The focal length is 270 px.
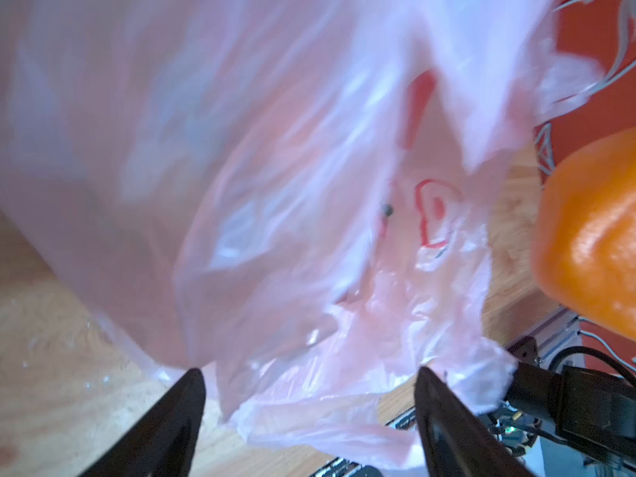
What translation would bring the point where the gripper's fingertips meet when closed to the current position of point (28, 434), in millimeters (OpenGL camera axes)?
(-172, -64, -64)

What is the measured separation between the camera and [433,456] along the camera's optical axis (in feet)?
0.279

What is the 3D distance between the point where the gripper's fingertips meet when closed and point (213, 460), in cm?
18.2

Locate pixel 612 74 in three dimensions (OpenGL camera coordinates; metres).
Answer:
(0.535, 0.278, -0.497)

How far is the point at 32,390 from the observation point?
161mm

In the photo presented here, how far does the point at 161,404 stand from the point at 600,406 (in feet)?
1.486

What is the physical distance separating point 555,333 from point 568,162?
595mm

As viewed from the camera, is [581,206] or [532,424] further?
[532,424]

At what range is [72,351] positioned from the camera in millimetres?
171

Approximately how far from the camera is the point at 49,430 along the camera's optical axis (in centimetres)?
16.5

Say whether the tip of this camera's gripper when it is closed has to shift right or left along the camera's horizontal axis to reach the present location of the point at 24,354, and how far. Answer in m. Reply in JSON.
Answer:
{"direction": "left", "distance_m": 0.176}

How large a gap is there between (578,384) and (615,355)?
35.0cm

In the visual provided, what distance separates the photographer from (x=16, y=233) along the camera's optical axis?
159mm

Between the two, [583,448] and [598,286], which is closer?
[598,286]

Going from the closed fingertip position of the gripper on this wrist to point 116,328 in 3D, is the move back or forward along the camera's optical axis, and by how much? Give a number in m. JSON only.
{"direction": "forward", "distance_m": 0.088}

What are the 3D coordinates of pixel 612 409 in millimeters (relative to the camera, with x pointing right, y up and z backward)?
(321, -175, -311)

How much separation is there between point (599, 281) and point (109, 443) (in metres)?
0.279

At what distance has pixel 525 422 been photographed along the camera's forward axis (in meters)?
0.425

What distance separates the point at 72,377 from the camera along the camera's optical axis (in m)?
0.171

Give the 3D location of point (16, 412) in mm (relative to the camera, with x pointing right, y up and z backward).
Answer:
(-182, -98, -157)

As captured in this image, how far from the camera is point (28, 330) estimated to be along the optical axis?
161mm

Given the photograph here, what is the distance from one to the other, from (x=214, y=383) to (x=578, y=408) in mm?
408

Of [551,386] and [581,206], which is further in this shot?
[551,386]

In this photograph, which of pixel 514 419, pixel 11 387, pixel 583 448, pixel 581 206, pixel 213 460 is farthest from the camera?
pixel 514 419

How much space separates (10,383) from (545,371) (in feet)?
1.812

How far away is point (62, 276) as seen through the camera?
0.556 feet

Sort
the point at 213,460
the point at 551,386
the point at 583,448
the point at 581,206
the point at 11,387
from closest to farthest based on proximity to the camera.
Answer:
the point at 581,206 → the point at 11,387 → the point at 213,460 → the point at 583,448 → the point at 551,386
